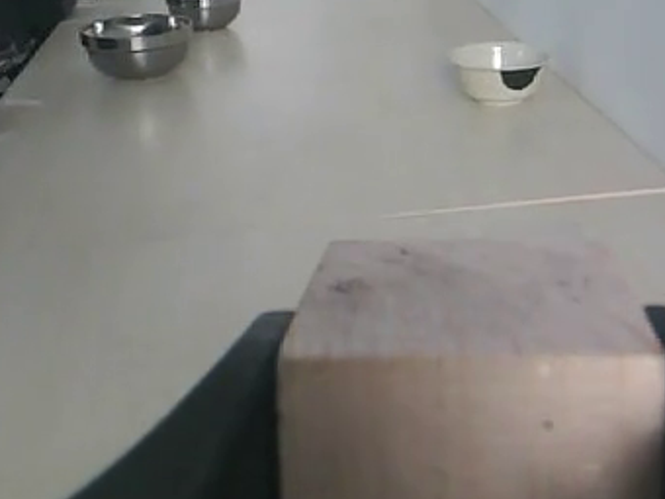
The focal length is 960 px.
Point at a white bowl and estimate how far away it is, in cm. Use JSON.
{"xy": [501, 73], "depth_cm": 112.1}
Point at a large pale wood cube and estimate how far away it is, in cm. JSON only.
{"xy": [474, 386], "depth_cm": 9.2}
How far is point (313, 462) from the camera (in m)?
0.094
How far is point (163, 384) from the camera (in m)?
0.629
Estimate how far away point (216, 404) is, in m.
0.089
